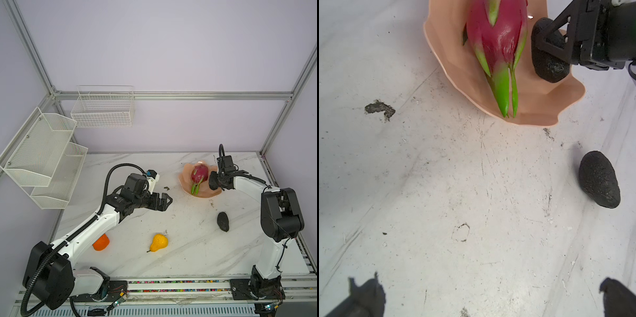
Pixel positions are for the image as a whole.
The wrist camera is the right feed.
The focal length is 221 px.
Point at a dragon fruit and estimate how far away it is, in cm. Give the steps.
Position in the image: (498, 31)
Edges: (466, 40), (524, 47)
Apparent size = √((524 − 466)² + (47 − 40)²) = 58 px
Physical size ≈ 7.7 cm
Depth = focal length × physical size / apparent size = 221 × 7.7 / 58 = 29.3 cm
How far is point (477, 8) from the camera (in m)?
0.276
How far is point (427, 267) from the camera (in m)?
0.241
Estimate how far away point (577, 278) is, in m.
0.323
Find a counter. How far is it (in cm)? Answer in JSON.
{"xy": [424, 193], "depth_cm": 26.0}
